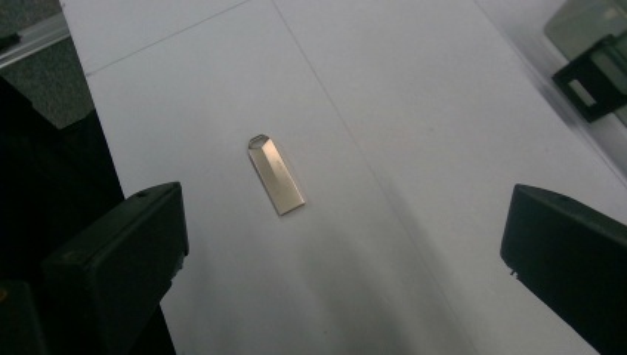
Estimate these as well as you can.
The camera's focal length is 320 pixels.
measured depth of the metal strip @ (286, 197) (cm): 14.5
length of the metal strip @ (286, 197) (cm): 3.9
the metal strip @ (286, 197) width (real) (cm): 1.3
